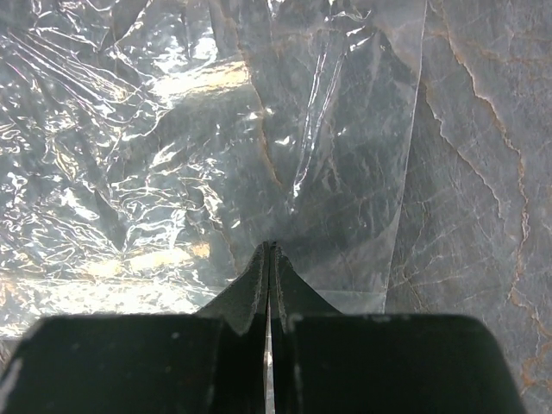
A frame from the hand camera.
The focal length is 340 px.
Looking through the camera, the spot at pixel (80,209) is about 14.5 cm away.
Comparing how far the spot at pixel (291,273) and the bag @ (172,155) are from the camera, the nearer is the spot at pixel (291,273).
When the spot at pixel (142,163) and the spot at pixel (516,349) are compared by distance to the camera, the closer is the spot at pixel (142,163).
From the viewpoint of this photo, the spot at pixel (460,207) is 15.5 cm away.
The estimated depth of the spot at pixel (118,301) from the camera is 15.4 cm.
